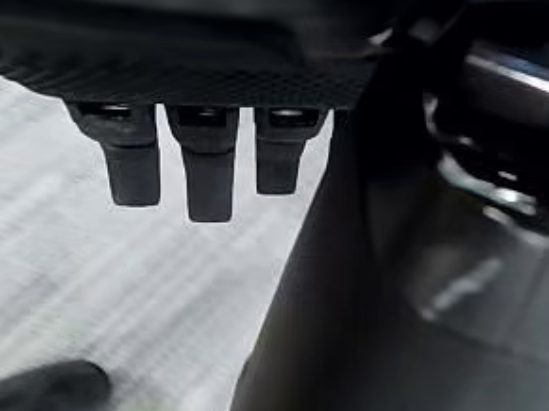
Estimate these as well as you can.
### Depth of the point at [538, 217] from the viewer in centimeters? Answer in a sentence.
From where the picture was taken, the point at [538, 217] is about 6.5 centimeters away.

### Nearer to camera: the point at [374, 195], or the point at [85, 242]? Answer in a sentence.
Looking at the point at [374, 195] and the point at [85, 242], the camera sits closer to the point at [374, 195].

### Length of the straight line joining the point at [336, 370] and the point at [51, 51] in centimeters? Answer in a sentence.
Going straight from the point at [336, 370] to the point at [51, 51] covers 5.7 centimeters.

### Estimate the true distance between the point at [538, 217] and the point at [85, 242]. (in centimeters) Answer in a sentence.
Between the point at [538, 217] and the point at [85, 242], the distance is 60.7 centimeters.

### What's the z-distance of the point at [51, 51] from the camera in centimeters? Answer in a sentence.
The picture puts the point at [51, 51] at a depth of 7.2 centimeters.

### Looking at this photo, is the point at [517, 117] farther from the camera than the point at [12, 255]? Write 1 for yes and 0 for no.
0

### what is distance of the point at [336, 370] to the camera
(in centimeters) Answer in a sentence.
From where the picture was taken, the point at [336, 370] is about 8.2 centimeters away.

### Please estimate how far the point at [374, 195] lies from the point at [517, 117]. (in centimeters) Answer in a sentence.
The distance of the point at [374, 195] from the point at [517, 117] is about 2.0 centimeters.

